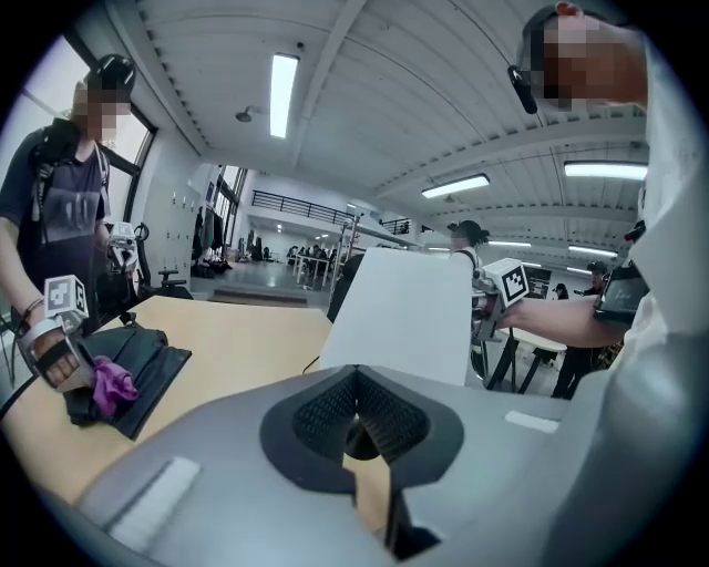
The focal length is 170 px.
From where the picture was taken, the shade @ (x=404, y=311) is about eighteen centimetres away.
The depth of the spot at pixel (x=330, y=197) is four hundred fifty-seven centimetres.
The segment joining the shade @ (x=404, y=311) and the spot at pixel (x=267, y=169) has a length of three hundred eighty-four centimetres.
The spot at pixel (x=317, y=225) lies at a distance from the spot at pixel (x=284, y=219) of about ninety-four centimetres.
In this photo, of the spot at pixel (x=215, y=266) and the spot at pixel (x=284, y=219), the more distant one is the spot at pixel (x=284, y=219).
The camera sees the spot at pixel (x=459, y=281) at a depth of eighteen centimetres.
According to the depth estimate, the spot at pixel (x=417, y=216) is four hundred one centimetres from the camera.
